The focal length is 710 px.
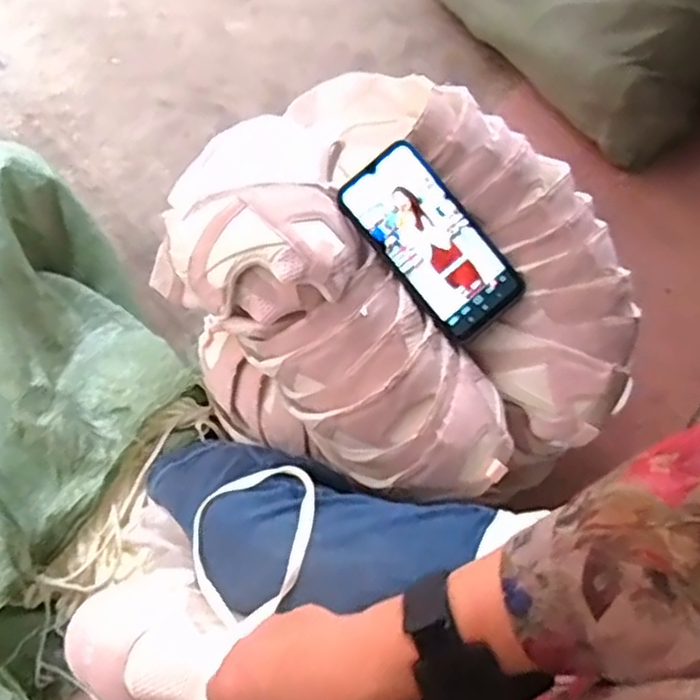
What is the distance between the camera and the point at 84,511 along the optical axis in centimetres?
78.8

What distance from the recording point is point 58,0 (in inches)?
51.67

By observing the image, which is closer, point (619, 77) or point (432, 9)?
point (619, 77)

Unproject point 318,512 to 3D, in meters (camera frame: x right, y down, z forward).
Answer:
(-0.021, 0.110, 0.478)

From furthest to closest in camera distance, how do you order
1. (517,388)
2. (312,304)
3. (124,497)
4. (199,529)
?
1. (124,497)
2. (517,388)
3. (312,304)
4. (199,529)

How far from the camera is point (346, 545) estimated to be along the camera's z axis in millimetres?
456

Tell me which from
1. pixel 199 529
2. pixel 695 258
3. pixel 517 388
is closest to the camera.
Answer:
pixel 199 529

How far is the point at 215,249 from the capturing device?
553mm

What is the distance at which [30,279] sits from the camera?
2.711ft

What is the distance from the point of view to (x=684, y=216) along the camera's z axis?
1.138 meters

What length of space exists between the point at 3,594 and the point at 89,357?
0.299m

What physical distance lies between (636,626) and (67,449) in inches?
26.02

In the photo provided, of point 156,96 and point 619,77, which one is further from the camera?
point 156,96

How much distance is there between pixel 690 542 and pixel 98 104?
4.029ft

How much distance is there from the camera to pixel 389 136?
713 millimetres

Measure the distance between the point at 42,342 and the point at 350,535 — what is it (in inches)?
21.14

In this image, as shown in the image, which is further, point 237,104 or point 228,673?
point 237,104

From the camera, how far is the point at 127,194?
114.7cm

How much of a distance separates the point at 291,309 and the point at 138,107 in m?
0.841

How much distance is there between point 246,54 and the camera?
4.242 ft

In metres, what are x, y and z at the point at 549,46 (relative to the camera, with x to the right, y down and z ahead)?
(0.297, -0.451, 1.050)

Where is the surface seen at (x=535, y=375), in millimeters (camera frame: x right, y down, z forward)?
(161, 22, 612)

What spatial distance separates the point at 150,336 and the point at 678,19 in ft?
2.748
